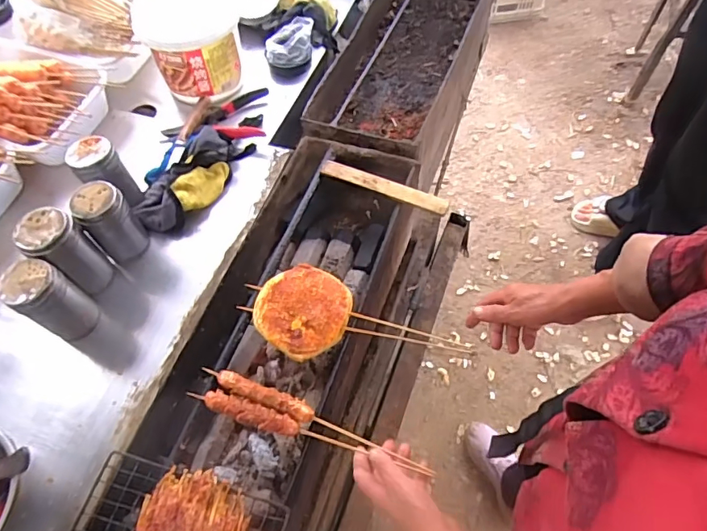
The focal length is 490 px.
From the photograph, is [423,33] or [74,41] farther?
[423,33]

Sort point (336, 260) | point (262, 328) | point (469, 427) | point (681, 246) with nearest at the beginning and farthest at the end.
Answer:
point (681, 246) → point (262, 328) → point (336, 260) → point (469, 427)

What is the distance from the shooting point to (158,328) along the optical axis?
2.484 feet

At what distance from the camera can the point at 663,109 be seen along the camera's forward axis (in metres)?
1.19

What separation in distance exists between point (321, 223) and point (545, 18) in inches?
71.60

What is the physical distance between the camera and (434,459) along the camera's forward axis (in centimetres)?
123.1

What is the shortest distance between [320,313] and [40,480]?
0.38 m

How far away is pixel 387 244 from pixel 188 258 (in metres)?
0.33

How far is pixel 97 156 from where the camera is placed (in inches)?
25.94

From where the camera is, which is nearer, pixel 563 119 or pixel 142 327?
pixel 142 327

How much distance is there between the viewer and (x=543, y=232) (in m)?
1.56

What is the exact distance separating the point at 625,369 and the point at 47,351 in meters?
0.68

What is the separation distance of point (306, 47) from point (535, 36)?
4.976 ft

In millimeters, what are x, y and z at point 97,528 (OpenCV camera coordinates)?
(-265, 272, 504)

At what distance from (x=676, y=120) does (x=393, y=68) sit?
756mm

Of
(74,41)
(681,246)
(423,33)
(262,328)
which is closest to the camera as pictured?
(681,246)

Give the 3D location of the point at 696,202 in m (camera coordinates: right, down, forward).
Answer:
(0.754, -0.137, 1.065)

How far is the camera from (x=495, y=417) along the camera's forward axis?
1296mm

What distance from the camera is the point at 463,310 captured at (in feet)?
4.71

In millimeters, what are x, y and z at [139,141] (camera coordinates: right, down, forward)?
(-376, -218, 854)

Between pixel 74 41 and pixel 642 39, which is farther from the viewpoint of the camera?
pixel 642 39

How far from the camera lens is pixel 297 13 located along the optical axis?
91.3 cm

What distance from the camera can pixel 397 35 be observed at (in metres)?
1.00
